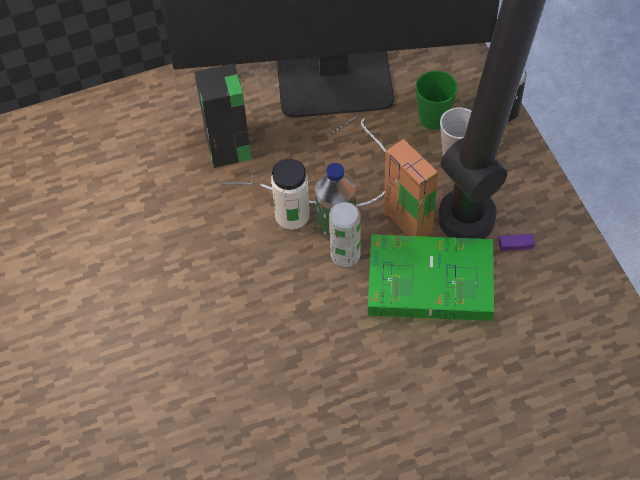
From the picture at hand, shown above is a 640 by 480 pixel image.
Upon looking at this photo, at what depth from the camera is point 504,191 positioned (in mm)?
2176

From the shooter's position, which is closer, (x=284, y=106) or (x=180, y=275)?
(x=180, y=275)

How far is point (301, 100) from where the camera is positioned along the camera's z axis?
229.2 centimetres

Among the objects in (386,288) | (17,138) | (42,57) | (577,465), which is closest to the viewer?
(577,465)

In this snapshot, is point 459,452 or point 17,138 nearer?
point 459,452

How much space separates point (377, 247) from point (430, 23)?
0.450m

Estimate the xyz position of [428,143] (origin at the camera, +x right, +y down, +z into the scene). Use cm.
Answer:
(20.6, -18.3, 224.1)

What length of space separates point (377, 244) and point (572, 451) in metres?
0.487

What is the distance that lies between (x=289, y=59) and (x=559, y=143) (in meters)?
1.027

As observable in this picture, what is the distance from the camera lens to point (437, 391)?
1962 mm

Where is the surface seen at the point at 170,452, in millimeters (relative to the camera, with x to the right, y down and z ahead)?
(-242, 345, 1916)

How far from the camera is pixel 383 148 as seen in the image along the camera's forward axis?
87.85 inches

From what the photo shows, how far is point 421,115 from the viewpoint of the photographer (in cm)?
223.7

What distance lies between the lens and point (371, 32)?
7.271 ft

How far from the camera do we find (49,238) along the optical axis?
7.043 feet

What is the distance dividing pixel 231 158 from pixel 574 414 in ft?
2.558

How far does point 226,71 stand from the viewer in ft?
6.864
